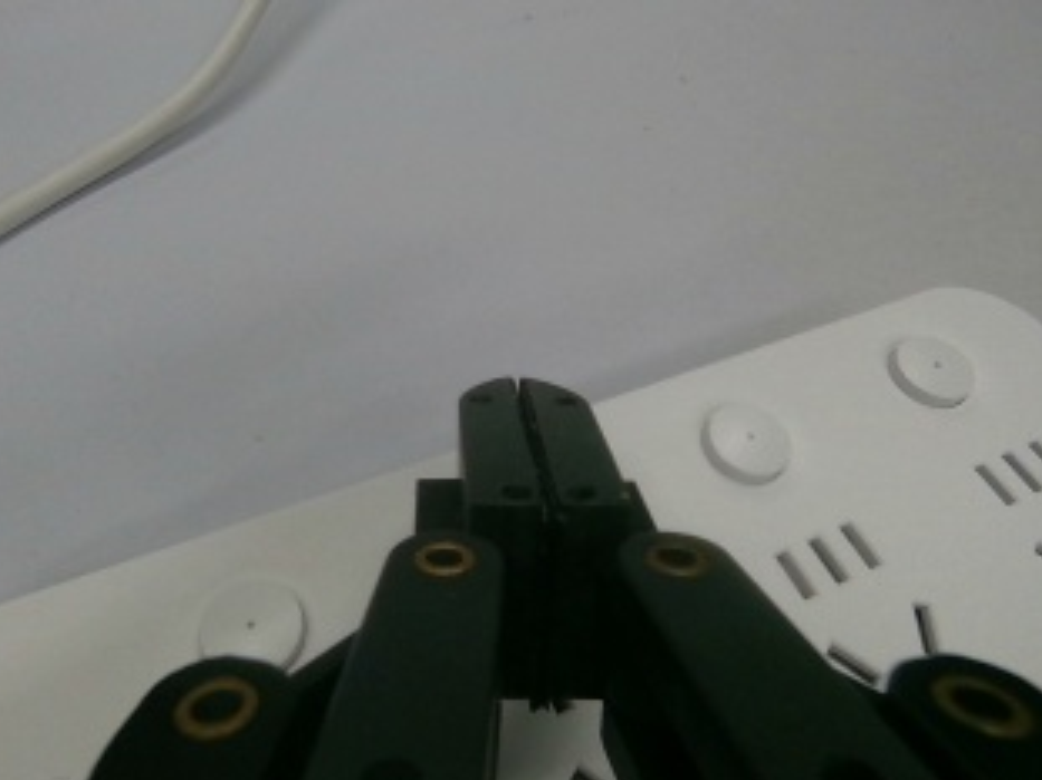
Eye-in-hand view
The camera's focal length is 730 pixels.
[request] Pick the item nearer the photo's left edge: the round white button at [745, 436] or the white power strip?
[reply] the round white button
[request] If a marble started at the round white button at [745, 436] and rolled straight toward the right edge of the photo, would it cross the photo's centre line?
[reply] no
